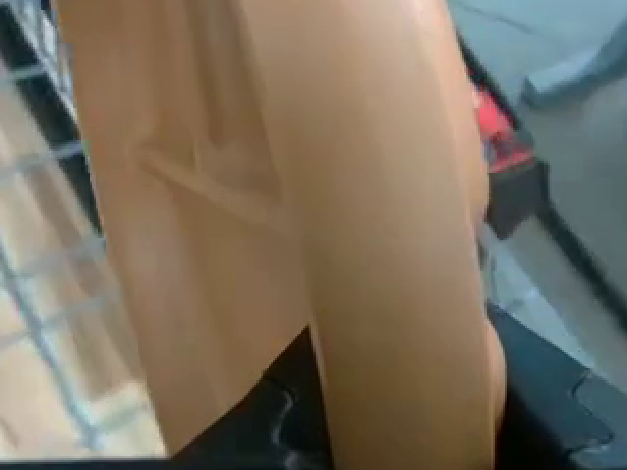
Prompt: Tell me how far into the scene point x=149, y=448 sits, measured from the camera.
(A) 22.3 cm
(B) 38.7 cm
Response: B

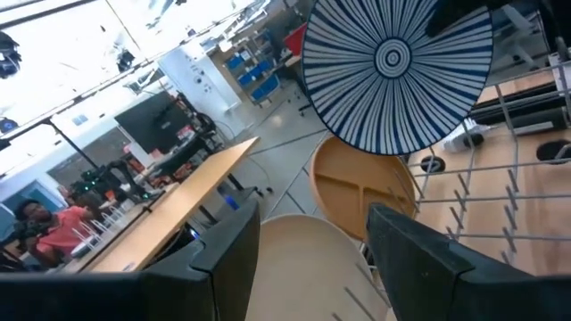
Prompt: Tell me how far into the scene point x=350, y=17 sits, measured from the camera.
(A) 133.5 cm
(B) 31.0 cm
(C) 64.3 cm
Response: B

